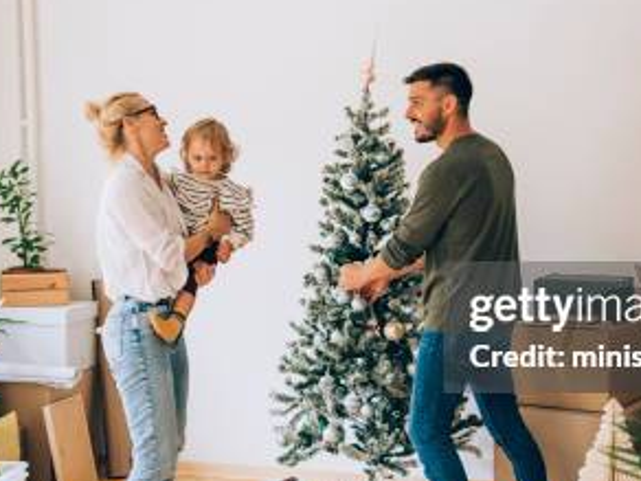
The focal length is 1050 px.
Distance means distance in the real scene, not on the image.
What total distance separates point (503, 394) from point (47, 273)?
2143 millimetres

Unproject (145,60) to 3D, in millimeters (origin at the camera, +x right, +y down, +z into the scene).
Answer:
(-797, -822, 4782)

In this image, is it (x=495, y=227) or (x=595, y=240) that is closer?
(x=495, y=227)

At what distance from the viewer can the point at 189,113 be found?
470cm

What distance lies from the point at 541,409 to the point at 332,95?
162 cm

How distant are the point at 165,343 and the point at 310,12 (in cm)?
187

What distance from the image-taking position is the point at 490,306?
11.8 feet

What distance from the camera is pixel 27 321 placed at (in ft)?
14.9

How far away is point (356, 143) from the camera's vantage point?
3.77 metres

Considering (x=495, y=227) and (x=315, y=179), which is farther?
(x=315, y=179)

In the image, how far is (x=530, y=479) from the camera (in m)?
3.51

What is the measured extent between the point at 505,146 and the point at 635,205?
22.3 inches

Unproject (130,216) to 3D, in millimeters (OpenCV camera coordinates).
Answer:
(-571, -73, 3153)

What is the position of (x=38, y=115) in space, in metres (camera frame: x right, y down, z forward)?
(-1.34, -0.59, 4.97)

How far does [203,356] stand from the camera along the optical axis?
4.78 meters

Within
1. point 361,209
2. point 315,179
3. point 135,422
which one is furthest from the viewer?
point 315,179

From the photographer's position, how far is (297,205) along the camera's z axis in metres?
4.59

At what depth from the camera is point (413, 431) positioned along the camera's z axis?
356cm

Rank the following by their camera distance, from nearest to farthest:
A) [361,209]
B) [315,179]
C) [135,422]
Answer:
1. [135,422]
2. [361,209]
3. [315,179]

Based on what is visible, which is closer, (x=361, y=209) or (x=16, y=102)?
(x=361, y=209)

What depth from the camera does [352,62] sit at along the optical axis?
4456mm

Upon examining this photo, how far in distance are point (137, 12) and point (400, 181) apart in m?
1.70

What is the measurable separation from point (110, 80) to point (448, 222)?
2076 millimetres
